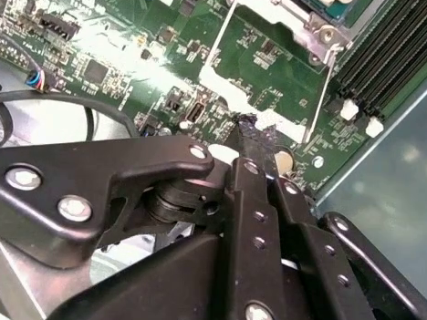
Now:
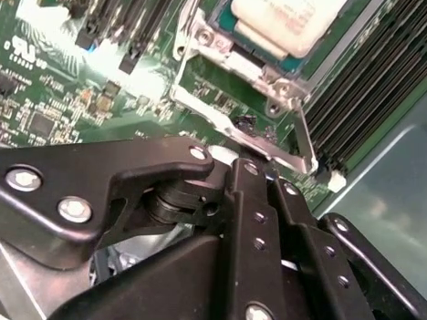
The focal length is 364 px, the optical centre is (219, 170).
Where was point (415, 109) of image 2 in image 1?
out of view
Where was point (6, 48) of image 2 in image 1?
out of view
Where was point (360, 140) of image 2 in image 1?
[397, 88]
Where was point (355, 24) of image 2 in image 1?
out of view
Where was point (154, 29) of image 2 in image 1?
out of view
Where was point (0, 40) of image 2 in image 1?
out of view
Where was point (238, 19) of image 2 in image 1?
out of view
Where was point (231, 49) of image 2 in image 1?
out of view
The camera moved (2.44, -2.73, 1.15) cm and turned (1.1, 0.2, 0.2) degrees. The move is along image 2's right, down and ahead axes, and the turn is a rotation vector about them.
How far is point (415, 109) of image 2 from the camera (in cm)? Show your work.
In image 1: out of view, so can't triangulate
Depth by eye ≈ 19.2 cm
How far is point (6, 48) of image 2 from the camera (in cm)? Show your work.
In image 1: out of view, so can't triangulate
Depth by eye ≈ 17.2 cm
